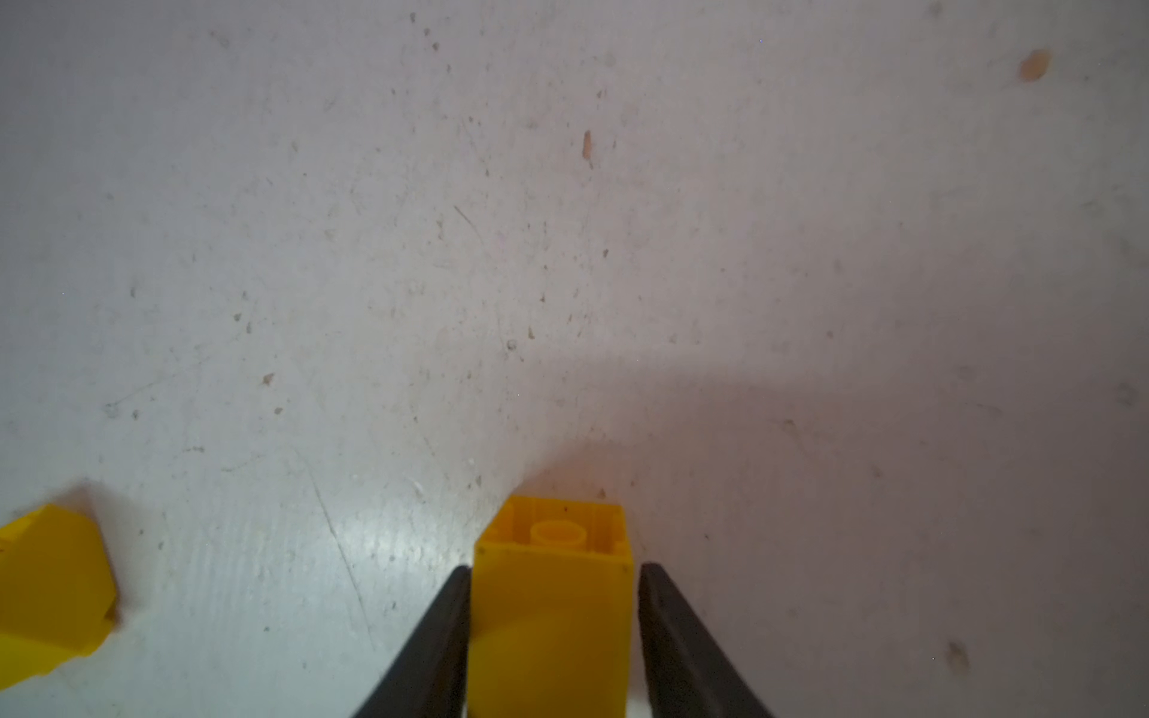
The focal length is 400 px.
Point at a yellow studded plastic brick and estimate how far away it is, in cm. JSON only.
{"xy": [552, 577], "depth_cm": 7.8}
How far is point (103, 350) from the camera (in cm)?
12.6
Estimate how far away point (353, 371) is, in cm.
11.6
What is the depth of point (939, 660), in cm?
9.8
